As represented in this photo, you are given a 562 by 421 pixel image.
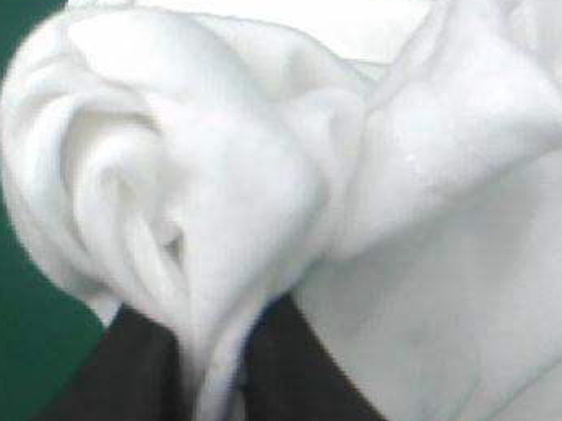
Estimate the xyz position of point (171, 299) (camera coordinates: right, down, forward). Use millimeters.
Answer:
(-14, 11, 104)

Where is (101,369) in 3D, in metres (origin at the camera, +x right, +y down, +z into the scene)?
(-0.020, 0.018, 0.090)

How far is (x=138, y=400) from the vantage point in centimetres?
8.5

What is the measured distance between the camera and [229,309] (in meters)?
0.099

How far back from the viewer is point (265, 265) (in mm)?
99

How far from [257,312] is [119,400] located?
0.085ft

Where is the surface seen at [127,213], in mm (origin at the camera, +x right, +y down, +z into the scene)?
(-19, 0, 98)

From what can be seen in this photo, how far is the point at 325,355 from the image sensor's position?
0.098 metres

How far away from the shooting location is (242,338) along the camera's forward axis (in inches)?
3.99

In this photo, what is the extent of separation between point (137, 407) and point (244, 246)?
24 millimetres

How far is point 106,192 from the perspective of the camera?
0.097 m

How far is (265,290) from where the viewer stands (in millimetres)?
102

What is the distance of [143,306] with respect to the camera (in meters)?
0.099

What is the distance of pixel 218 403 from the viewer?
0.101 meters
